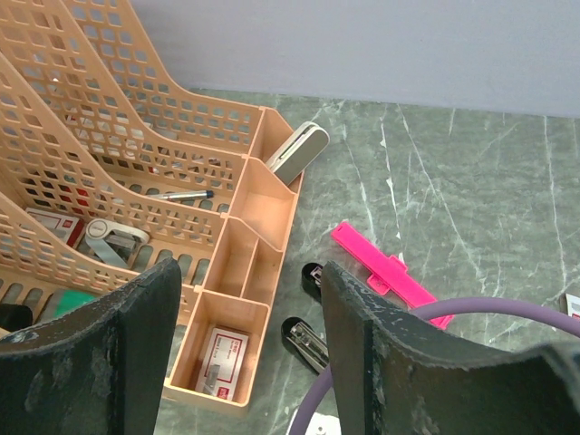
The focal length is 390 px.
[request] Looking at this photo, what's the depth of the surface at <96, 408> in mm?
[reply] about 72 mm
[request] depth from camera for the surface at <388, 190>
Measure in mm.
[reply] about 535 mm
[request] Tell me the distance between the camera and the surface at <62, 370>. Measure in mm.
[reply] about 60 mm
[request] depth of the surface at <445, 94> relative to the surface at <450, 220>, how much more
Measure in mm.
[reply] about 111 mm
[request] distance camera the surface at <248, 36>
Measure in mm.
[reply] about 552 mm
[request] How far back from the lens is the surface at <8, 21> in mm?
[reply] about 337 mm
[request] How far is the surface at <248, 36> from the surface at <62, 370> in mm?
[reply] about 568 mm
